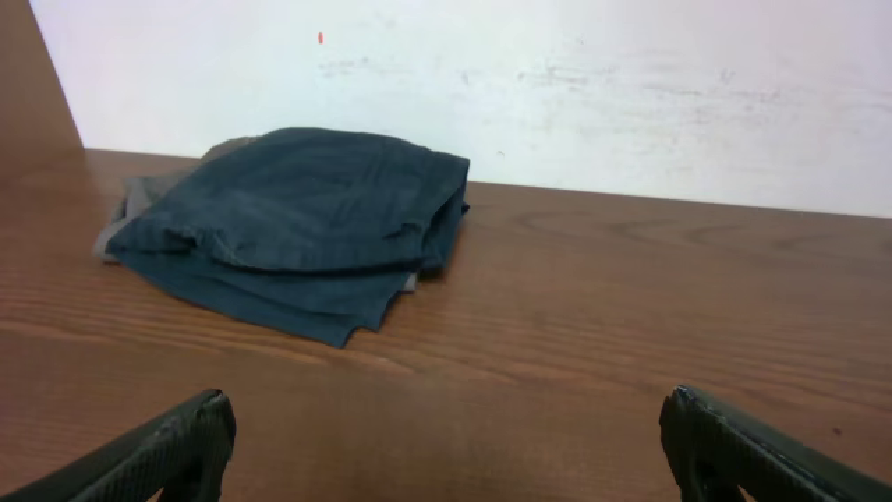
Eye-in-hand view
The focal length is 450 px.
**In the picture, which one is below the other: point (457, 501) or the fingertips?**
point (457, 501)

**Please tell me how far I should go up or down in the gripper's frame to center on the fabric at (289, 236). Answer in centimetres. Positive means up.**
-8.6

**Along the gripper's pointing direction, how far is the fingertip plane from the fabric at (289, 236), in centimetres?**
28.0

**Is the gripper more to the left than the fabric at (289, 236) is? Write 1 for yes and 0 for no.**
0

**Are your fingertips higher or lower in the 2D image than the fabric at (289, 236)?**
lower

